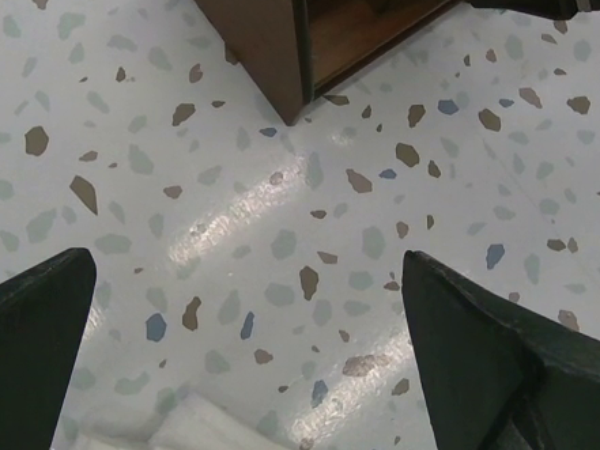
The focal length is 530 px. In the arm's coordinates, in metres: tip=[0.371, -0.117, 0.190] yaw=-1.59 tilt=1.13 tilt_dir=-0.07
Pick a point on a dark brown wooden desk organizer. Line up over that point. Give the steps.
Dark brown wooden desk organizer: at (304, 6)
Going straight down, the gripper lands at: (220, 297)
Error right in the image: about 0.031 m
Error up in the image: about 0.132 m
Image right, in the arm's axes = (cos(yaw), sin(yaw)) = (cos(-1.59), sin(-1.59)) = (-0.019, -1.000)
Image up, in the arm's axes = (-sin(yaw), cos(yaw)) = (1.000, -0.019)
Move = error right * image right + error up * image up = 0.031 * (-0.019, -1.000) + 0.132 * (1.000, -0.019) = (0.131, -0.034) m
Goal = tip + move = (0.371, -0.117) + (0.131, -0.034) = (0.502, -0.151) m
Length of the move = sqrt(0.131^2 + (-0.034)^2) = 0.135 m
Lined up before moving (within 0.02 m)? 0.135 >= 0.02, so no
